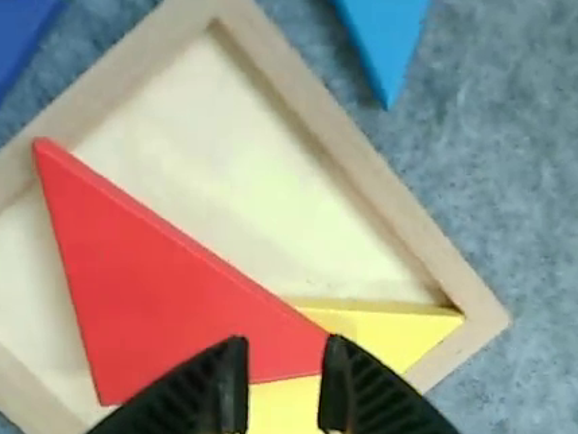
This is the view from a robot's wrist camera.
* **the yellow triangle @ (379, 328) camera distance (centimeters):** 16.3
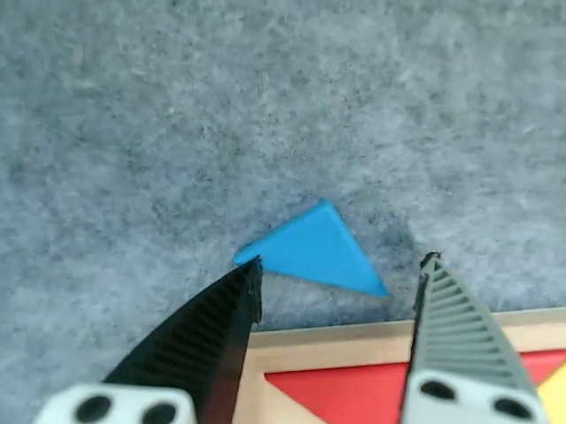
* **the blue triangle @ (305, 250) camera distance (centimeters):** 11.7
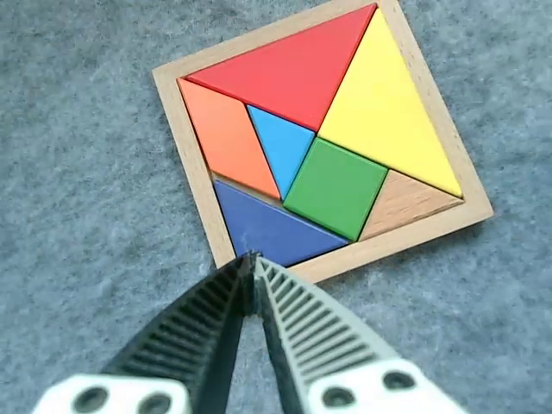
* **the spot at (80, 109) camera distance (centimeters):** 19.8
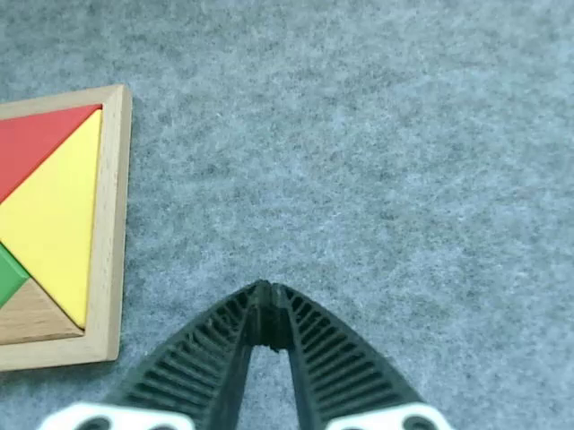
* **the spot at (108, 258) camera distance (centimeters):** 16.0
